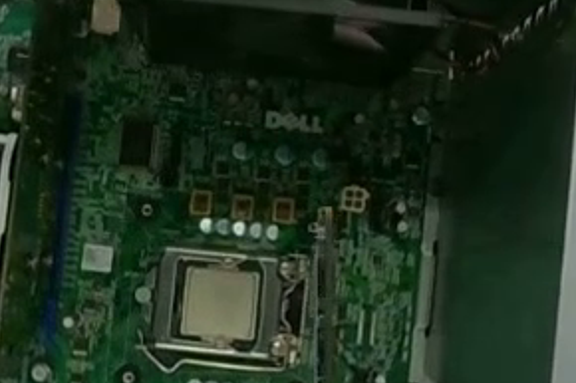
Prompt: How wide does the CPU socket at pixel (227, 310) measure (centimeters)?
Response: 6.6

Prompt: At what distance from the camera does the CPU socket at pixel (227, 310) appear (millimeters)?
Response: 347

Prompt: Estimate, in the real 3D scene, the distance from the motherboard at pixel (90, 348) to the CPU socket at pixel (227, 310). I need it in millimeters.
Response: 64

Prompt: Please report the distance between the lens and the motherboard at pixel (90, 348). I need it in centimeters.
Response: 35.0

